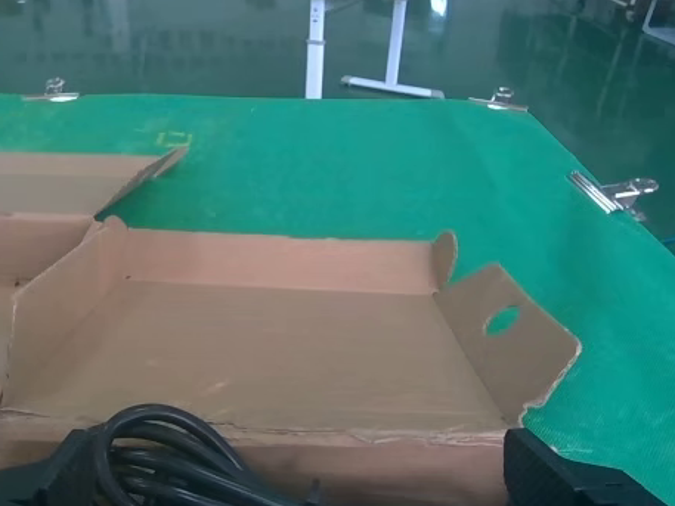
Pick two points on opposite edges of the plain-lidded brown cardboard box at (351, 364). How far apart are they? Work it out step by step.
Actual size: about 25.9 cm
Edges: (9, 371), (573, 360)
Apparent size = sqrt((573 - 9)^2 + (371 - 360)^2) = 564 px
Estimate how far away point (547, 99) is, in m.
2.449
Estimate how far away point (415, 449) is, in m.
0.242
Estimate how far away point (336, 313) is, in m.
0.375
